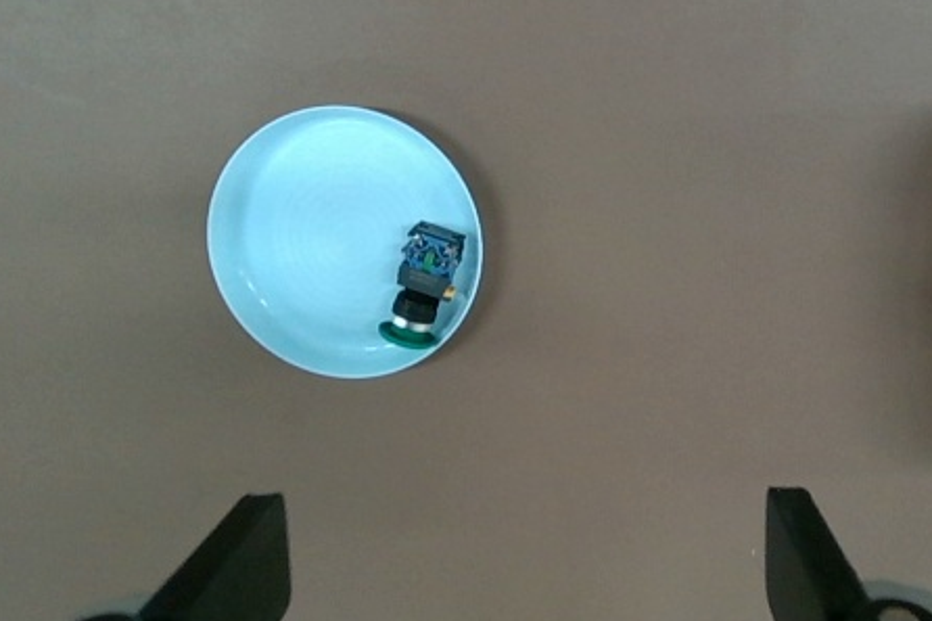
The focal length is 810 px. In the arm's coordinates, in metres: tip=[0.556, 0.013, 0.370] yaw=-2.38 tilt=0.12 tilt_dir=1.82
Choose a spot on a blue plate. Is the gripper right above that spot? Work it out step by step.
Blue plate: at (318, 199)
Where the gripper would land: (601, 183)
Gap right in the image ≈ -0.191 m
Gap up in the image ≈ -0.010 m
Image right, in the arm's axes = (cos(yaw), sin(yaw)) = (cos(-2.38), sin(-2.38)) = (-0.724, -0.690)
Image up, in the arm's axes = (-sin(yaw), cos(yaw)) = (0.690, -0.724)
Move = gap right × image right + gap up × image up = -0.191 × (-0.724, -0.690) + (-0.010) × (0.690, -0.724) = (0.131, 0.139) m
New position = tip + move = (0.556, 0.013) + (0.131, 0.139) = (0.687, 0.152) m
Length of the move = √(0.131² + 0.139²) = 0.191 m
Lined up (within 0.02 m)? 0.191 ≥ 0.02, so no
